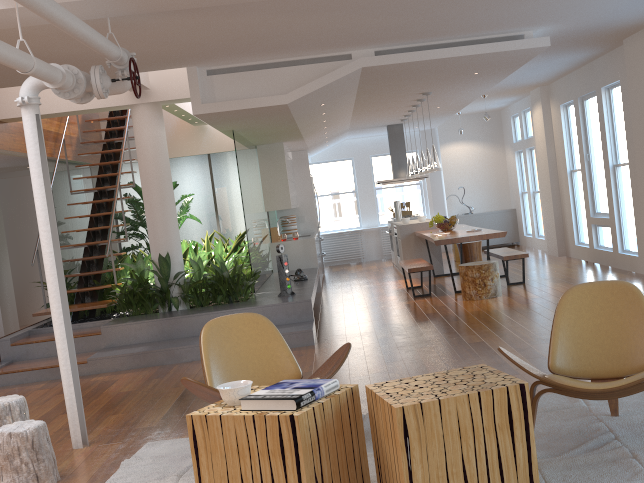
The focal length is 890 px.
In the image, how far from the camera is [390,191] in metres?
18.4

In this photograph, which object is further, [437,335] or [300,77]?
[300,77]

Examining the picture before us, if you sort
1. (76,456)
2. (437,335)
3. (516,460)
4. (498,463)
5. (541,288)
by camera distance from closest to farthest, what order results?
(516,460) < (498,463) < (76,456) < (437,335) < (541,288)

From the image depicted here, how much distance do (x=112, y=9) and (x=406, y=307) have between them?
561 centimetres

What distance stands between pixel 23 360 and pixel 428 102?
638 cm

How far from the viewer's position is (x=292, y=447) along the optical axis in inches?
136

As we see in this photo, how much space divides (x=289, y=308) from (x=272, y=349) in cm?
381

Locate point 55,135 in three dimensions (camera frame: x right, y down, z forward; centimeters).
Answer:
(-333, -133, 1146)

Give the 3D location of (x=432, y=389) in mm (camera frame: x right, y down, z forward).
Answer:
(444, 595, 3534)

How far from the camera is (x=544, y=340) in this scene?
23.0ft

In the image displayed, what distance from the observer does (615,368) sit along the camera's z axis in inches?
168

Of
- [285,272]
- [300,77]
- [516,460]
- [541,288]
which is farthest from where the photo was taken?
[541,288]

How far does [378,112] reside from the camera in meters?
13.0

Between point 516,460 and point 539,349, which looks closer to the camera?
point 516,460

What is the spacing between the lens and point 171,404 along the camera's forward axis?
6525mm

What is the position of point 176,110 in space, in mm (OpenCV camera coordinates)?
(-1842, -1667, 11508)

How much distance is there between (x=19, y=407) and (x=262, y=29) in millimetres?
3385

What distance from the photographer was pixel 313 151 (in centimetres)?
1674

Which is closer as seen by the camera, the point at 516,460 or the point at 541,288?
the point at 516,460

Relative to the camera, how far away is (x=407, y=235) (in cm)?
1344

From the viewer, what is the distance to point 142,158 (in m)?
9.54

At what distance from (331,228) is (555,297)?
30.8 feet

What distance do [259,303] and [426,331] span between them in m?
1.86
